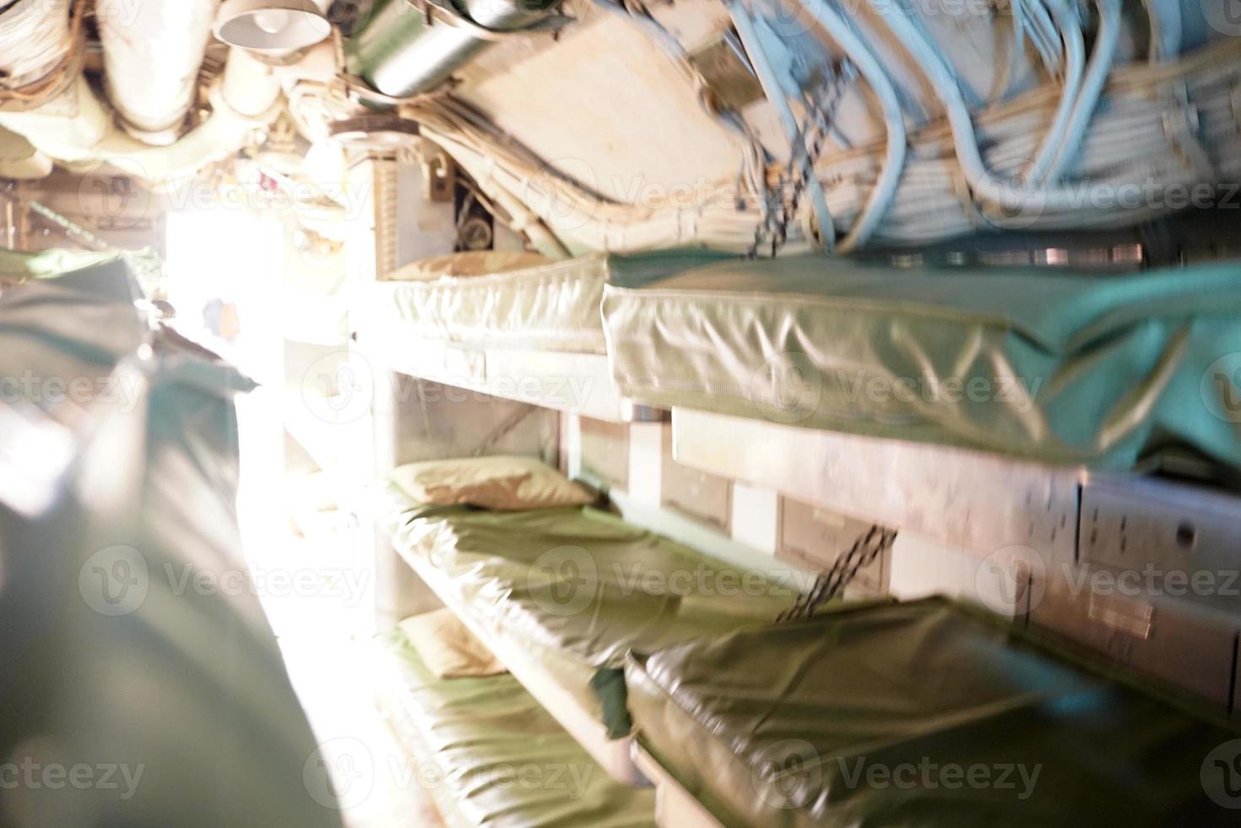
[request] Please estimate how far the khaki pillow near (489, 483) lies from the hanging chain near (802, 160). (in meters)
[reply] about 1.26m
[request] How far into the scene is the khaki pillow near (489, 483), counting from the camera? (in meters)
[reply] about 2.51m
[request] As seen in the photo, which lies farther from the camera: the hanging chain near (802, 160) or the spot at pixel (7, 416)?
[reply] the hanging chain near (802, 160)
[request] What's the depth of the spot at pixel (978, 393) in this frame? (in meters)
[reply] about 0.88m
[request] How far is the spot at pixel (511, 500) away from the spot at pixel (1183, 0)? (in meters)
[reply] about 1.76m
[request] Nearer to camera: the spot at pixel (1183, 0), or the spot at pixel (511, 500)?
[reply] the spot at pixel (1183, 0)
